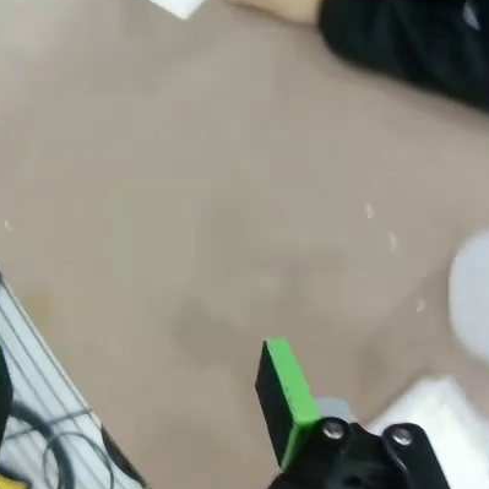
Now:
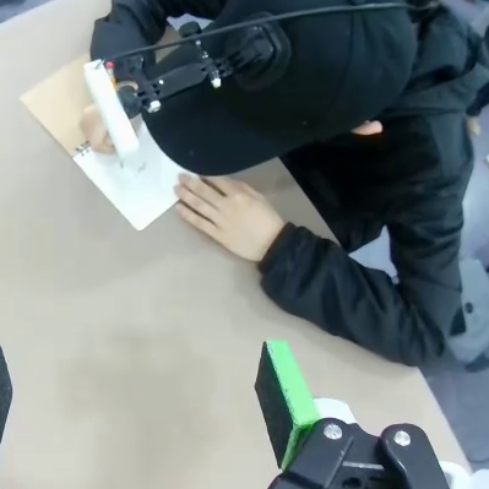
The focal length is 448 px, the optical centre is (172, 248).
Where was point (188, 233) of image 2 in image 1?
[236, 14]
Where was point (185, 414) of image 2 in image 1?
[268, 196]
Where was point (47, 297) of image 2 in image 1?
[104, 108]
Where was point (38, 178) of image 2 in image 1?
[78, 9]
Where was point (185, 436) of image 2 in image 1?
[272, 221]
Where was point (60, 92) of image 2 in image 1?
out of view
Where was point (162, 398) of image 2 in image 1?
[239, 182]
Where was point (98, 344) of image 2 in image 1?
[163, 140]
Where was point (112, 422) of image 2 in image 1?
[189, 218]
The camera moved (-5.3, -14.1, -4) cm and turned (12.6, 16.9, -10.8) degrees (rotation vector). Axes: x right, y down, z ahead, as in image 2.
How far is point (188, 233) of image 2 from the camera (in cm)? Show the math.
Match in image 1: (236, 14)
Lens distortion: too large to triangulate
Depth ≈ 57.2 cm
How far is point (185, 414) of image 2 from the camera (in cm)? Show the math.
Match in image 1: (268, 196)
Lens distortion: too large to triangulate
Depth ≈ 50.3 cm
